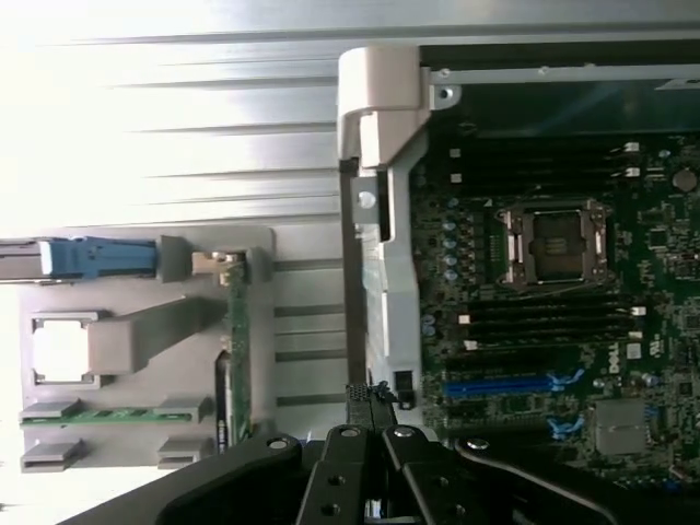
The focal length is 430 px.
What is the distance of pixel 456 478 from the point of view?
0.277 feet

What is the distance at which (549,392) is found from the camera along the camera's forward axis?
14.50 inches

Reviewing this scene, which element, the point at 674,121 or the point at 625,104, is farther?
the point at 674,121

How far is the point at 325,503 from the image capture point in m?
0.076

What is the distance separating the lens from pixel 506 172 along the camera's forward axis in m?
0.359

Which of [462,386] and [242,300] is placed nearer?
[242,300]

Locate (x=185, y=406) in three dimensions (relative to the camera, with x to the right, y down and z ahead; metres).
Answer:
(-0.134, 0.114, 0.352)

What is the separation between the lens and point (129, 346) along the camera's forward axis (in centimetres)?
23.1

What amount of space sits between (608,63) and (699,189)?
23.4 cm

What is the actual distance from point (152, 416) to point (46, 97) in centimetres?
28.8

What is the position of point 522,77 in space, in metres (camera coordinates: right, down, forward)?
(0.086, -0.095, 0.212)

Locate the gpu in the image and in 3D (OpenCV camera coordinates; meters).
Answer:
(235, 350), at (-0.080, 0.058, 0.303)

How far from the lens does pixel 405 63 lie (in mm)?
206

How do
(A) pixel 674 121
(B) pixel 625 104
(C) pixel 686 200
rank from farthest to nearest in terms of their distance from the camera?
(C) pixel 686 200 → (A) pixel 674 121 → (B) pixel 625 104

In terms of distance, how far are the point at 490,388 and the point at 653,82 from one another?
24.7cm

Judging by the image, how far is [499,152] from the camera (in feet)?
1.171

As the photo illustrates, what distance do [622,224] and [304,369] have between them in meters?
0.302

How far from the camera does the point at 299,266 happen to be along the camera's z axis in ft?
1.240
